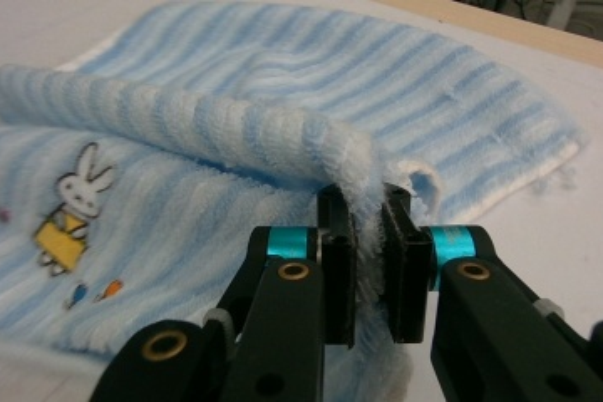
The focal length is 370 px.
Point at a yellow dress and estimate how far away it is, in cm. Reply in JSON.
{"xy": [66, 247], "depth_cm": 14.7}
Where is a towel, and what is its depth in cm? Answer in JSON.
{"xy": [123, 141], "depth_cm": 16.5}
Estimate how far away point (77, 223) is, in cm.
15.0
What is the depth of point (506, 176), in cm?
18.0
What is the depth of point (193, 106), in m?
0.150
